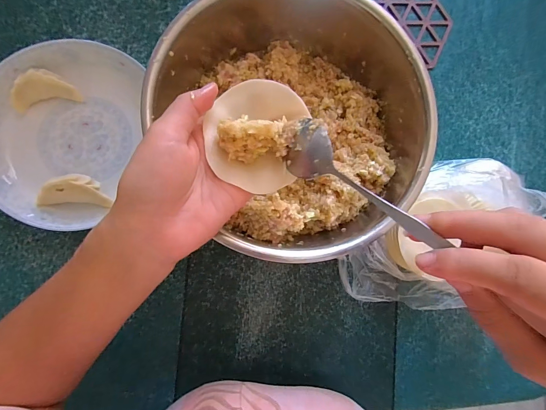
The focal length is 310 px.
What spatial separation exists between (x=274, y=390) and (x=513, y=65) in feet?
1.651

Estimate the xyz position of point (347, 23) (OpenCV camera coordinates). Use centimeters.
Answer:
(7.5, -18.1, 30.3)

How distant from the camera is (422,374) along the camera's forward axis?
1.228 feet

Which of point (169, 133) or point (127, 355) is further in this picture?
point (127, 355)

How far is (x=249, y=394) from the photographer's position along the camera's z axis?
0.853 ft

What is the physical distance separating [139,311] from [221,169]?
0.221 meters

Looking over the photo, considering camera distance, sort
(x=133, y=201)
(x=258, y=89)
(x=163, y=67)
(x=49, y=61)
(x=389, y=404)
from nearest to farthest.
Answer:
(x=133, y=201) → (x=258, y=89) → (x=163, y=67) → (x=49, y=61) → (x=389, y=404)

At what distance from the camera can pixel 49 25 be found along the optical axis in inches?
13.96

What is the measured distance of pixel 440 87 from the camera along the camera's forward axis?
0.404m

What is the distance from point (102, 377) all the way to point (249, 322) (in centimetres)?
15.9

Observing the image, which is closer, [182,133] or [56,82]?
[182,133]

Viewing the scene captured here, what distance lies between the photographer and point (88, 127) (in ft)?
1.119

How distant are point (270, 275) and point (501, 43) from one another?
442mm

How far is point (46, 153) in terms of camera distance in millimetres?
335

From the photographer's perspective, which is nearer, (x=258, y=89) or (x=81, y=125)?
(x=258, y=89)

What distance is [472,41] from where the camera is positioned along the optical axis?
41.3cm

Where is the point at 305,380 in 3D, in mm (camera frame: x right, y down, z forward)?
(37, 201, 353)

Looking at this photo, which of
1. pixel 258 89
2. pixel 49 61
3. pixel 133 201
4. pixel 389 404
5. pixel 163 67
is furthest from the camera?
pixel 389 404

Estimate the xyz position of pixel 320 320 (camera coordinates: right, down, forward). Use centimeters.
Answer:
(5.6, 13.6, 36.2)

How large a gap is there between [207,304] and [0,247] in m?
0.230

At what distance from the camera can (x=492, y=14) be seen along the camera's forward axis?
1.376 feet

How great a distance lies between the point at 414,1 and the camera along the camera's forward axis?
0.405 m

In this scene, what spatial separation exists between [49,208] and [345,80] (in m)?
0.341
